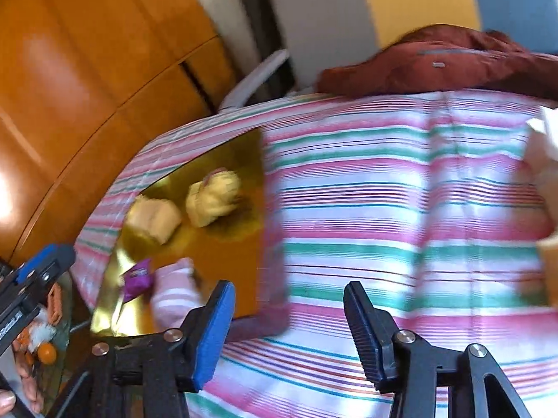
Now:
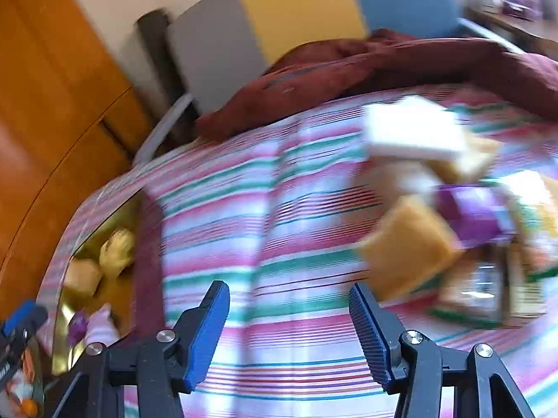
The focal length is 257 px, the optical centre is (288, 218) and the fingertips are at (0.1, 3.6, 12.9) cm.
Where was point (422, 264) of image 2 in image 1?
out of view
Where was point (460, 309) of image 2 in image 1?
out of view
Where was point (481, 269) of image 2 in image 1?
out of view
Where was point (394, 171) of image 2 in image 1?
out of view
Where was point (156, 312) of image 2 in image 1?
[273, 281]
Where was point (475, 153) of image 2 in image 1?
out of view
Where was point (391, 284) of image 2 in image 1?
out of view
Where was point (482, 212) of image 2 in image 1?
out of view
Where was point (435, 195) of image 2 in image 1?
out of view
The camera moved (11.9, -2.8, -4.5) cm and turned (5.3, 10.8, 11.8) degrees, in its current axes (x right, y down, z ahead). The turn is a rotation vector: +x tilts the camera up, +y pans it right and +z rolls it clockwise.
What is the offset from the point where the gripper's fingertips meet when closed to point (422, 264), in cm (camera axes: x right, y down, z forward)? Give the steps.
Match in image 1: out of view, so can't triangulate
Depth by eye: about 16.5 cm
Right of the camera: about 9.7 cm
Down from the camera: about 3.3 cm
From the fingertips = (right, down, depth) - fingertips = (9.7, 3.3, 16.5) - (0.1, 3.6, 12.9) = (9.6, -0.3, 3.6) cm
Between the fingers? no
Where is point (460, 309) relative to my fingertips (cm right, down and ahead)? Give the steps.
Match in image 1: out of view, so can't triangulate
Depth by eye: about 15.2 cm
Right of the camera: about 12.8 cm
Down from the camera: about 6.7 cm
From the fingertips = (right, down, depth) - fingertips = (12.8, 6.7, 15.2) - (0.1, 3.6, 12.9) = (12.7, 3.1, 2.3) cm
Between the fingers? no
